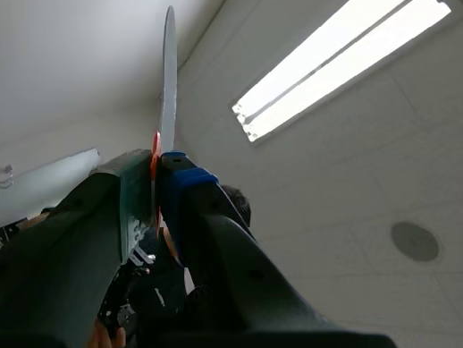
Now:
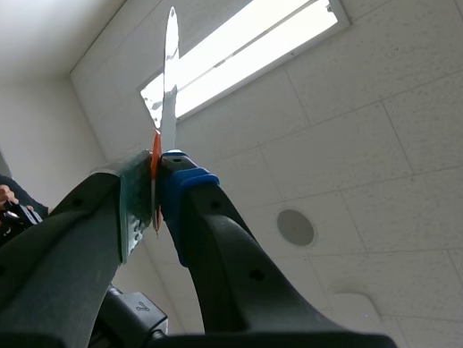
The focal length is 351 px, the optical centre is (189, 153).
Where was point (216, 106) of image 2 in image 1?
[313, 115]
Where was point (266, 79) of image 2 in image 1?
[368, 83]
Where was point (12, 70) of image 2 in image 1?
[113, 99]
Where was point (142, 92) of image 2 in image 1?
[234, 108]
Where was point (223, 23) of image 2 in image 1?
[315, 31]
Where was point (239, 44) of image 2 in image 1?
[334, 50]
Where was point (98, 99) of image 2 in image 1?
[191, 118]
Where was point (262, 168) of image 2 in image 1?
[369, 177]
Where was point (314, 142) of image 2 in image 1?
[430, 147]
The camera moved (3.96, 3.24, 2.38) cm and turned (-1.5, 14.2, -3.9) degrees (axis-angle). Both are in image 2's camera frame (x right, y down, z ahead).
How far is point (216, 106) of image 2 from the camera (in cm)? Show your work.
Match in image 1: (313, 115)
Lens distortion: small
With the camera's turn undone = (313, 115) rotated by (1.5, -14.2, 3.9) degrees = (224, 113)
Shift in x = 224 - 216 = 8 px, too small to triangulate
Depth: about 164.2 cm
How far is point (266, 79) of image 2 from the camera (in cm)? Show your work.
Match in image 1: (368, 83)
Lens distortion: small
With the camera's turn undone = (368, 83) rotated by (1.5, -14.2, 3.9) degrees = (274, 88)
Shift in y = 88 - 79 = 9 px, too small to triangulate
Depth: about 140.7 cm
